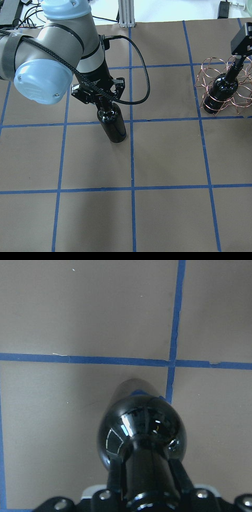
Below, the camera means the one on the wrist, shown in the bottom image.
In the hand cam, gripper up or down to aim squarely at the glossy black wine bottle at (141, 428)? Return JSON.
Answer:
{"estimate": "up"}
how far do the fingers have to go forward to get to the glossy black wine bottle at (141, 428)
(in inches) Return JSON.
Answer:
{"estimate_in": 0.8}
